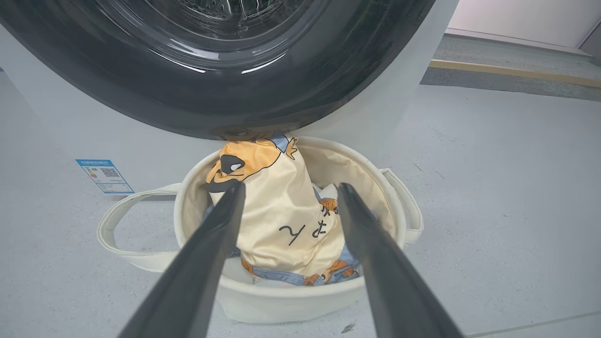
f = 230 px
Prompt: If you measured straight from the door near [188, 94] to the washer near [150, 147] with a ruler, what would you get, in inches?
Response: About 6.5 inches.

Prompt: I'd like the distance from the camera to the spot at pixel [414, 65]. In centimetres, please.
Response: About 33.1 centimetres.

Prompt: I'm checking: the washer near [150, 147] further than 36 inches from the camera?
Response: No.

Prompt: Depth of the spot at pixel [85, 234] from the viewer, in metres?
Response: About 0.464 metres.

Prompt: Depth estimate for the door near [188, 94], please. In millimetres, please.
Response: About 302 millimetres.

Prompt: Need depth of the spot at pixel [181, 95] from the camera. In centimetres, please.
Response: About 30.1 centimetres.

